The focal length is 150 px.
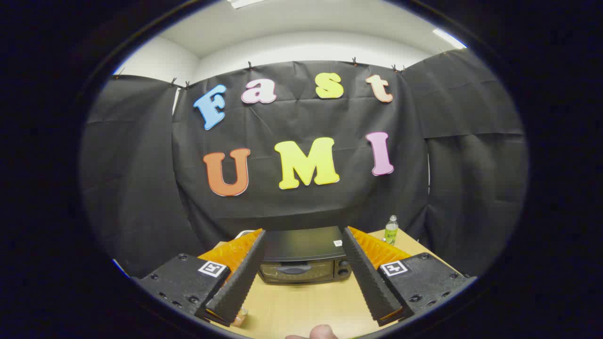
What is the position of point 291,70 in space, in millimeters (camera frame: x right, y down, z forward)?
(-104, -861, 878)

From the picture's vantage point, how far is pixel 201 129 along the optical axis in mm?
812

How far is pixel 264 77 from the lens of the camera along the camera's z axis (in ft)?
2.85

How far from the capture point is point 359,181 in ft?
2.86

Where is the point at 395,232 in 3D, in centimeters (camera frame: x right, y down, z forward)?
(39.9, 31.1, 54.0)

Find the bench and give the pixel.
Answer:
(301, 301)

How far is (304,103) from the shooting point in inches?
34.71

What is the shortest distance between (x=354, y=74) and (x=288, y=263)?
1417 mm

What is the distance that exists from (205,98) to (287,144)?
787 mm

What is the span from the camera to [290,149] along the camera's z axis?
2.859 ft

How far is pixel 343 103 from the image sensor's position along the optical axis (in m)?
0.90

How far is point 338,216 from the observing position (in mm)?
851

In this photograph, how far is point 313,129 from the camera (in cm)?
88.6

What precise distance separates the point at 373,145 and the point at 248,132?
791mm

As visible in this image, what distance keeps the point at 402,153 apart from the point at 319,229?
818 millimetres
